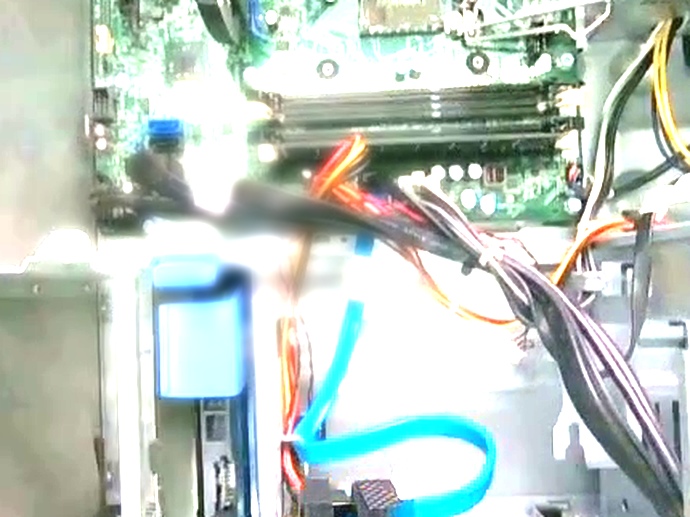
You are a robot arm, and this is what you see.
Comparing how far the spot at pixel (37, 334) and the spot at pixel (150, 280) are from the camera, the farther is the spot at pixel (37, 334).
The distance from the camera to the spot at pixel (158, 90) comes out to 12 inches.
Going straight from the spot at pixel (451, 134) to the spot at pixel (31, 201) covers 7 inches.
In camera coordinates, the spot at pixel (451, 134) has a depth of 12 inches.
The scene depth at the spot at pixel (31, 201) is 9 inches.
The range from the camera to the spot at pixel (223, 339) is 7 inches.
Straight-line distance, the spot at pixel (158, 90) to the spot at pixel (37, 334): 5 inches.
